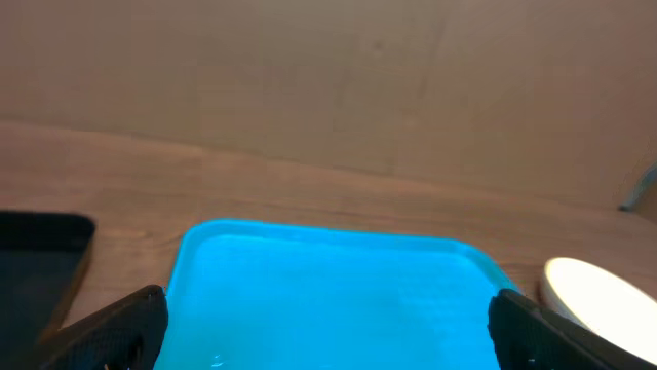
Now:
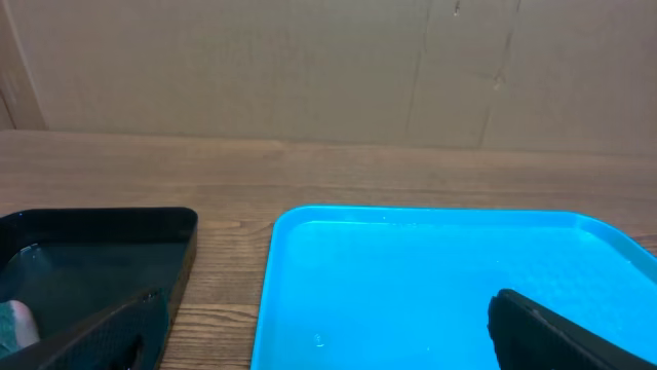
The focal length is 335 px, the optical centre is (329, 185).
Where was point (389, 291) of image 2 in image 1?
[292, 309]
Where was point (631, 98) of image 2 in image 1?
[510, 146]
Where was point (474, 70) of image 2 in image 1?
[391, 105]
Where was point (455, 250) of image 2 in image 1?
[357, 271]
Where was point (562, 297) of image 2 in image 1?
[439, 316]
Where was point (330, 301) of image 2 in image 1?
[232, 319]
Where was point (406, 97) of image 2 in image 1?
[328, 120]
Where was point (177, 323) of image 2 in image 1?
hidden
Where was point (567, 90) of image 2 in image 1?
[464, 133]
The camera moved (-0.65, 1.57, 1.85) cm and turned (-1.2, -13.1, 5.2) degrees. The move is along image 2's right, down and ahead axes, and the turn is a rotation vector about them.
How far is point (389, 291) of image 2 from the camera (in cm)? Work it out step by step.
Match in image 1: (292, 309)
Lens distortion: small
Corrected for the turn = (292, 309) rotated by (1.2, 13.1, -5.2) degrees = (380, 301)
Parallax in y = 301 - 291 = 10 px
Pixels from centre = 301 - 185 = 116 px
Depth = (focal length * move down - pixels from centre * move ahead) / parallax = (335 * 1.57 - 116 * 1.85) / 10 = (525.95 - 214.6) / 10 = 311.35 / 10 = 31.1 cm
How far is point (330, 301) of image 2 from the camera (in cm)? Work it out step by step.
Match in image 1: (232, 319)
Lens distortion: small
Corrected for the turn = (232, 319) rotated by (1.2, 13.1, -5.2) degrees = (323, 311)
Parallax in y = 311 - 301 = 10 px
Pixels from centre = 311 - 185 = 126 px
Depth = (focal length * move down - pixels from centre * move ahead) / parallax = (335 * 1.57 - 126 * 1.85) / 10 = (525.95 - 233.1) / 10 = 292.85 / 10 = 29.3 cm
